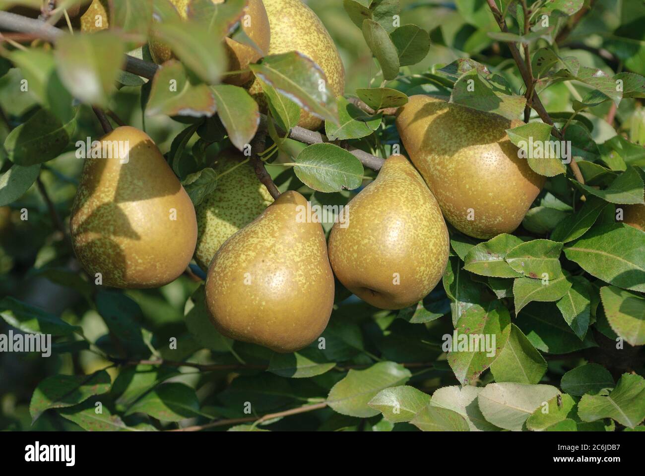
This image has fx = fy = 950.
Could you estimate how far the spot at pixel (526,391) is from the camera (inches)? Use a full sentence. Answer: The spot at pixel (526,391) appears at a camera distance of 22.2 inches.
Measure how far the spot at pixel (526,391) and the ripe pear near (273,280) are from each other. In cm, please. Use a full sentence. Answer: The direct distance between the spot at pixel (526,391) and the ripe pear near (273,280) works out to 16.7 centimetres.
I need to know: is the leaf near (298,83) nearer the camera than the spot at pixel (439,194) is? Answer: Yes
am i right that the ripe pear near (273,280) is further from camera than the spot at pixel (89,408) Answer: No
